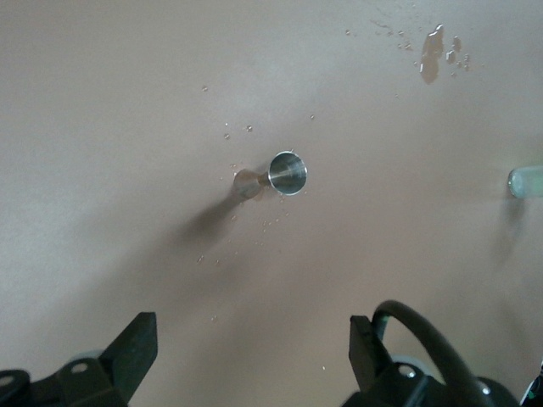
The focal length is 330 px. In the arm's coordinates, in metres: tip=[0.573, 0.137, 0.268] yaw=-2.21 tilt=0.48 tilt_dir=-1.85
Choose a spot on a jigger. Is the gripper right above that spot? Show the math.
Jigger: pixel (285, 174)
Going straight down, the gripper lands at: (169, 273)
Error right in the image: about 0.114 m
Error up in the image: about 0.116 m
Image right, in the arm's axes = (cos(yaw), sin(yaw)) = (cos(-2.21), sin(-2.21)) = (-0.597, -0.803)
Image up, in the arm's axes = (-sin(yaw), cos(yaw)) = (0.803, -0.597)
Move = error right * image right + error up * image up = 0.114 * (-0.597, -0.803) + 0.116 * (0.803, -0.597) = (0.025, -0.161) m
Goal = tip + move = (0.573, 0.137) + (0.025, -0.161) = (0.598, -0.024) m
Distance to move = sqrt(0.025^2 + (-0.161)^2) = 0.163 m
Lined up (within 0.02 m)? 0.163 >= 0.02, so no
